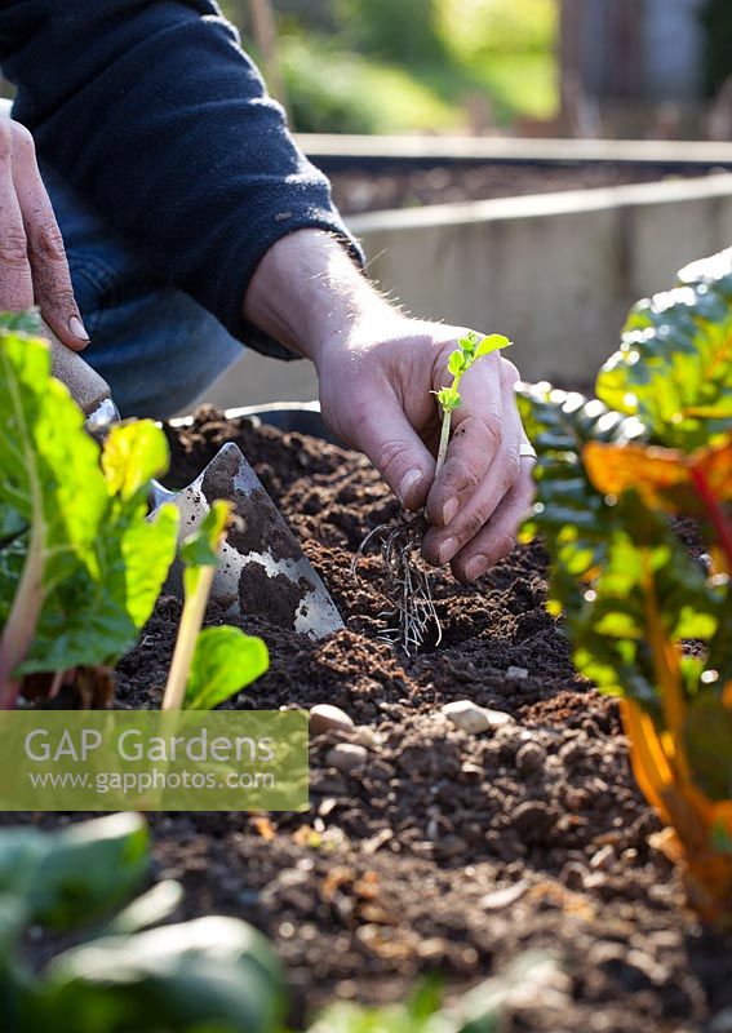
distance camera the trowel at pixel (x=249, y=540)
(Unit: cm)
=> 112.3 cm
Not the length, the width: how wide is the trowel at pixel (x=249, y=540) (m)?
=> 0.073 m
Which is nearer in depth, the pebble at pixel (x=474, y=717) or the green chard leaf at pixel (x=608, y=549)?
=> the green chard leaf
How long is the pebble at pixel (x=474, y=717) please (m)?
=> 0.032 m
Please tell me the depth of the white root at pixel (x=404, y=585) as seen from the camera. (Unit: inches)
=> 44.0 in
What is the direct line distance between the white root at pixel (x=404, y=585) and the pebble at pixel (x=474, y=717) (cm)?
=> 19.1 cm
